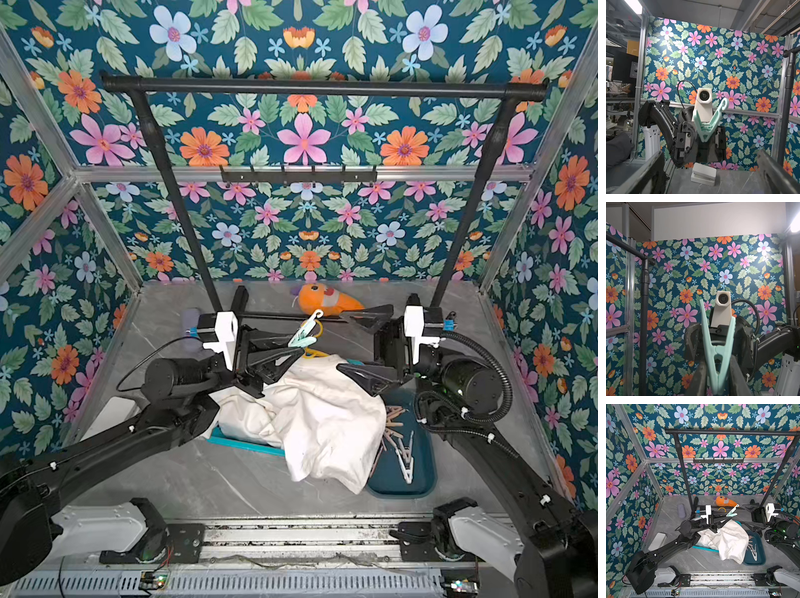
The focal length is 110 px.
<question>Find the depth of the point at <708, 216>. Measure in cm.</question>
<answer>77.4 centimeters</answer>
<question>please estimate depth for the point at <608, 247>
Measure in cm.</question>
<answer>65.8 centimeters</answer>
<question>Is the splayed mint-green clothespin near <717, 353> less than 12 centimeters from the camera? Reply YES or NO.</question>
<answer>YES</answer>
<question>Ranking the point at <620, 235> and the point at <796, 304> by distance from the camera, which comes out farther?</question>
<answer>the point at <620, 235></answer>
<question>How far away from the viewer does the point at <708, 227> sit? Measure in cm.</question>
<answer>76.8 centimeters</answer>
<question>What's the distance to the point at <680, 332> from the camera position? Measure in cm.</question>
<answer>72.5 centimeters</answer>
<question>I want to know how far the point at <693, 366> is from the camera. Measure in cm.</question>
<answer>70.1 centimeters</answer>
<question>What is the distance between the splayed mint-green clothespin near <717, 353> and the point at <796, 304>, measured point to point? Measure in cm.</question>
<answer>76.6 centimeters</answer>
